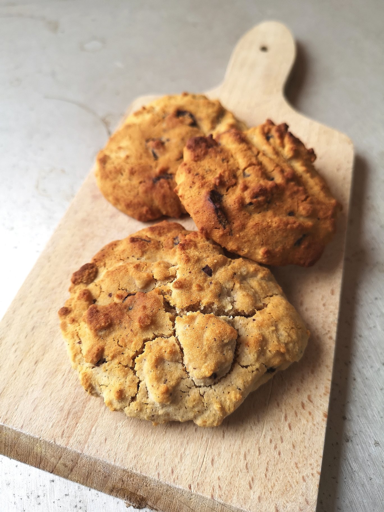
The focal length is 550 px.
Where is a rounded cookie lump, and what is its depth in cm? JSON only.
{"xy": [177, 325], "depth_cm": 19.4}
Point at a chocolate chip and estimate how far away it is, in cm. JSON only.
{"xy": [218, 208], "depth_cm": 21.0}
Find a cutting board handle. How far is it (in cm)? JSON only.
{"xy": [259, 66], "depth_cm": 29.0}
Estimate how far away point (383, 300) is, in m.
0.236
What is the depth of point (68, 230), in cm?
23.9
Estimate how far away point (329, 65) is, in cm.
33.3
